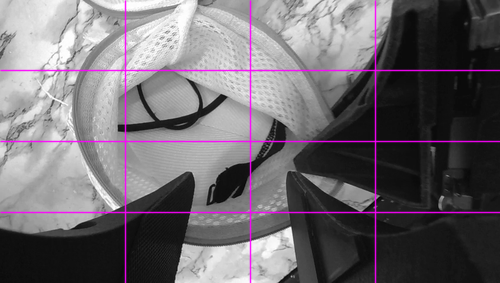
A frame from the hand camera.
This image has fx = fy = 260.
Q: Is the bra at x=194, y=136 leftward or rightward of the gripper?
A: left
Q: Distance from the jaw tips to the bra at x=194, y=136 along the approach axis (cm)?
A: 4.7
